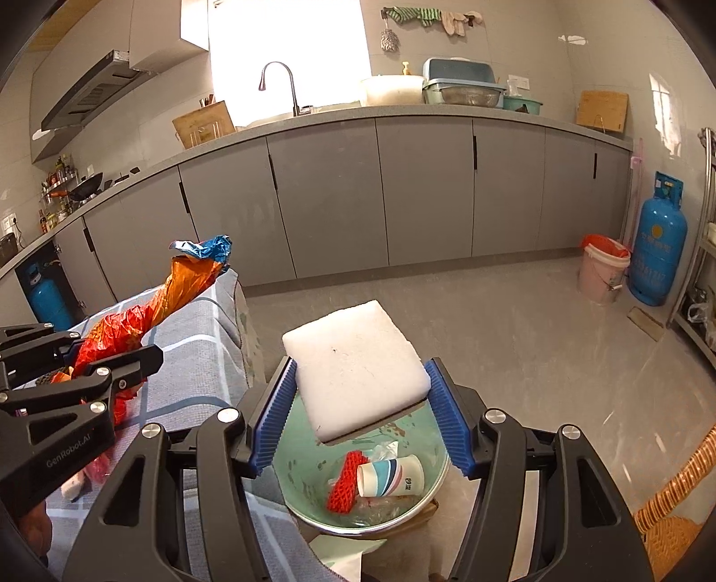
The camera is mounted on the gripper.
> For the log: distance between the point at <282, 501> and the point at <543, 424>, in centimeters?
71.3 centimeters
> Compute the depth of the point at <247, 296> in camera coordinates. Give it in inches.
51.1 inches
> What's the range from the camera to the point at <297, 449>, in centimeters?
34.5 centimeters
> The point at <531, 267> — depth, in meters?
1.224 meters
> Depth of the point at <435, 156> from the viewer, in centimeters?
97.0 centimeters
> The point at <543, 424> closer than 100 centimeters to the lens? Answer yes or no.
yes
